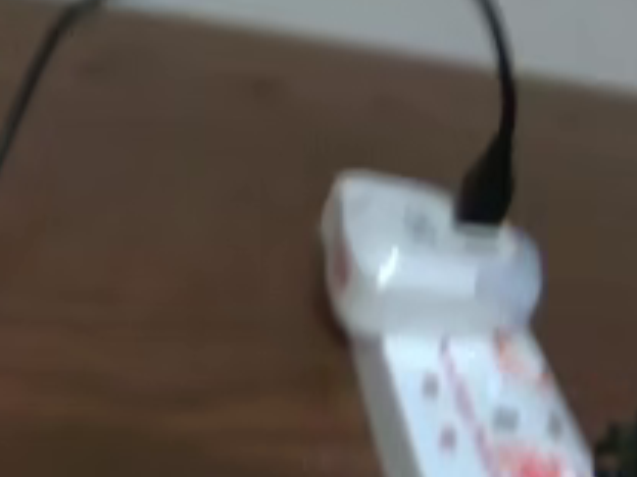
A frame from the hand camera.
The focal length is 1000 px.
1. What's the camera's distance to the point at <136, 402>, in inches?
13.1
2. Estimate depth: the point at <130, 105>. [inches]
19.4
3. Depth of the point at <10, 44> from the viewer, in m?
0.515
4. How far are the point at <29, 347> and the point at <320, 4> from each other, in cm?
36.4
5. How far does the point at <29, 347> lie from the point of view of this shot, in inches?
13.3
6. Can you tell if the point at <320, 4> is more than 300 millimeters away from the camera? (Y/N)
Y
